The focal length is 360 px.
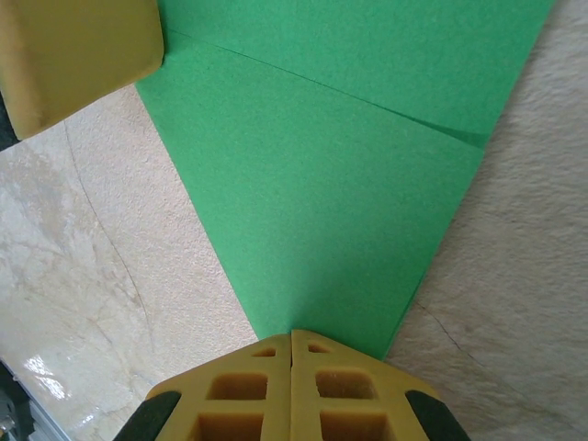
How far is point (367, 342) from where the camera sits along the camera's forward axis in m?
0.079

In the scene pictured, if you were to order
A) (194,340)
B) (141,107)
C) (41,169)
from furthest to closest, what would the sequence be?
(41,169), (194,340), (141,107)

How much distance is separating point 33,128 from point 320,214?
5.3cm

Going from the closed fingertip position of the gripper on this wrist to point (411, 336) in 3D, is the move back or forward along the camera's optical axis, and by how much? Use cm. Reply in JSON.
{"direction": "back", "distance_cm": 1.9}

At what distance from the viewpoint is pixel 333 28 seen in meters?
0.062

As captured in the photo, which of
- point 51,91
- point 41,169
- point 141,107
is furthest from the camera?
point 41,169

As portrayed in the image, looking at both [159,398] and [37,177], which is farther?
[37,177]

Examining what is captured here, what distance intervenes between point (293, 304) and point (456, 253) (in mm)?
39

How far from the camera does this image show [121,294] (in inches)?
5.48

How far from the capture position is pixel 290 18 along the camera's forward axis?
66 millimetres

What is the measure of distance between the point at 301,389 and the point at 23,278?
20.3 centimetres

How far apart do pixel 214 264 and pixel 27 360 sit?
0.237 meters

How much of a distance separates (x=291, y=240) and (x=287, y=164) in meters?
0.017

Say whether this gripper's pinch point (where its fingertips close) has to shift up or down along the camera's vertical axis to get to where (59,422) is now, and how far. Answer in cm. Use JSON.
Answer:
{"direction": "down", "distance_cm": 11.1}

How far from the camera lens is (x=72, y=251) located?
0.499 feet

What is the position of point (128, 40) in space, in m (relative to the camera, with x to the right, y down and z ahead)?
(-0.034, -0.036, 0.074)

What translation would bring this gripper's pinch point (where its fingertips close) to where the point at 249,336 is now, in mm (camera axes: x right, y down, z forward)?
(-13, 0, 10)

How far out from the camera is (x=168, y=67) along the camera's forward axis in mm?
85

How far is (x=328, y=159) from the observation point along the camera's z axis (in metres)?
0.070

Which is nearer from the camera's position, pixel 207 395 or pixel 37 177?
pixel 207 395

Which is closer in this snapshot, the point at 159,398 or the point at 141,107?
the point at 159,398

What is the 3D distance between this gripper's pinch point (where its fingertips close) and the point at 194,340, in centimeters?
4.3

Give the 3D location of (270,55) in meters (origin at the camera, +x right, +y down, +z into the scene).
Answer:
(-0.004, -0.032, 0.070)

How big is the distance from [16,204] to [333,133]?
6.84 inches

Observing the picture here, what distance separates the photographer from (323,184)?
7.2 centimetres

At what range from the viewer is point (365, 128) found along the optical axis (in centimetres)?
6.4

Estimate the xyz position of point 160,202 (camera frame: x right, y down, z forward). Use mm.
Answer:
(-39, -5, 107)
